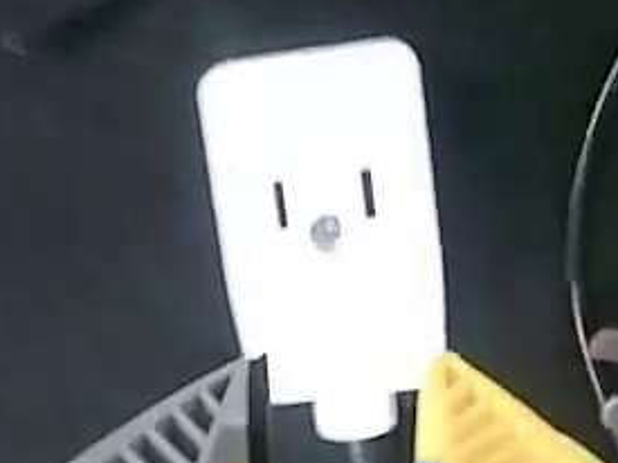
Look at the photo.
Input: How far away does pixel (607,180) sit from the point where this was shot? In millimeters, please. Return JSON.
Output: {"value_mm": 158}
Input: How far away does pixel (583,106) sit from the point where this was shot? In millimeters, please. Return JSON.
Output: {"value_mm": 156}
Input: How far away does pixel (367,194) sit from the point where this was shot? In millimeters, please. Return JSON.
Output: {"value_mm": 141}
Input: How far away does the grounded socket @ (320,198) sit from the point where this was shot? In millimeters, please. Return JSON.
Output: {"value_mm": 141}
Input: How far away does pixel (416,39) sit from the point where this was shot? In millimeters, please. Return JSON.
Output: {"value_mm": 157}
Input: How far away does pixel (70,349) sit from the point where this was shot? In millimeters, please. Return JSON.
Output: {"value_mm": 168}
